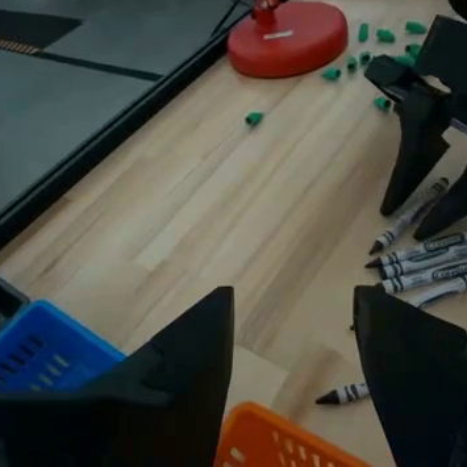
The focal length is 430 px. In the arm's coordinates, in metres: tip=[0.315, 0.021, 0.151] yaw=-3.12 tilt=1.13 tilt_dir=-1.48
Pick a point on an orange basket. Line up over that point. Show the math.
Orange basket: at (272, 434)
Going straight down, the gripper lands at: (321, 442)
Offset right in the image ≈ -0.022 m
Offset up in the image ≈ 0.007 m
Image right, in the arm's axes = (cos(yaw), sin(yaw)) = (cos(-3.12), sin(-3.12)) = (-1.000, -0.022)
Image up, in the arm's axes = (-sin(yaw), cos(yaw)) = (0.022, -1.000)
Move = offset right · image right + offset up · image up = -0.022 · (-1.000, -0.022) + 0.007 · (0.022, -1.000) = (0.022, -0.007) m
New position = tip + move = (0.315, 0.021) + (0.022, -0.007) = (0.337, 0.014) m
Distance to move = √(0.022² + (-0.007)²) = 0.023 m
Lined up to begin with (within 0.02 m)? 0.023 ≥ 0.02, so no
